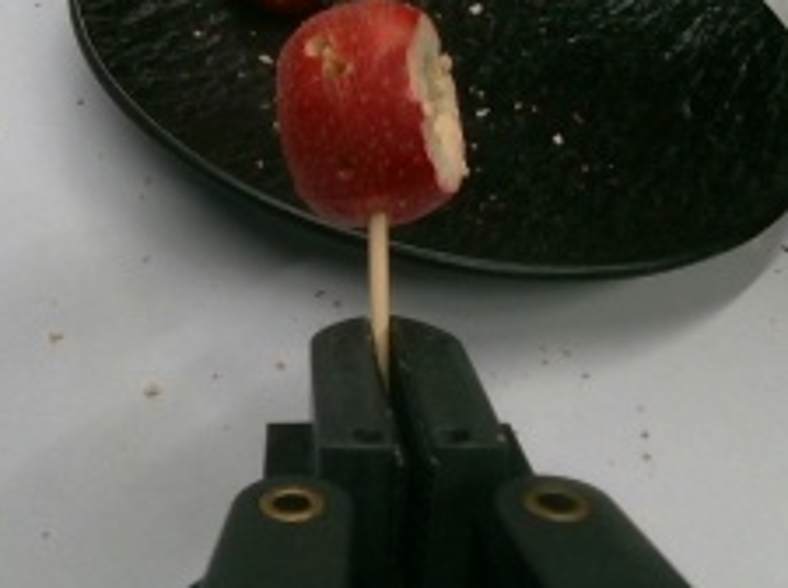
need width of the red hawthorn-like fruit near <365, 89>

I'd put it at 0.8 inches.

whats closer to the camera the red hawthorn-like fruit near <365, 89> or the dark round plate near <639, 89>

The red hawthorn-like fruit is closer to the camera.

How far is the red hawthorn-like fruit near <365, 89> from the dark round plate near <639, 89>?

Close to 6.7 inches.

